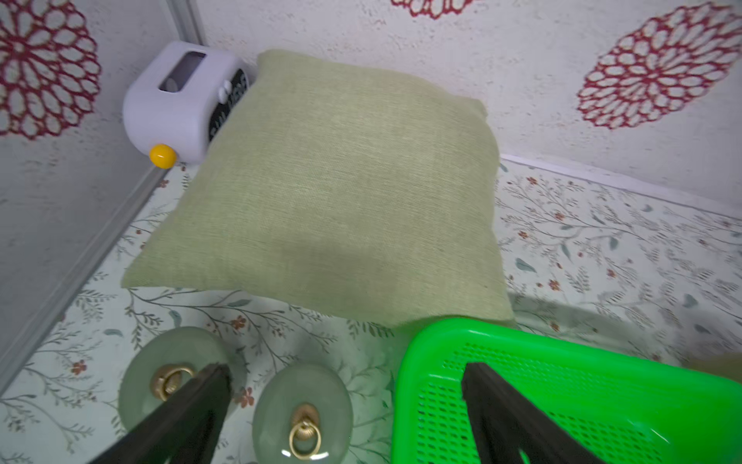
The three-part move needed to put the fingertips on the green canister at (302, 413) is 41 millimetres to the left, 119 millimetres down and 56 millimetres forward.
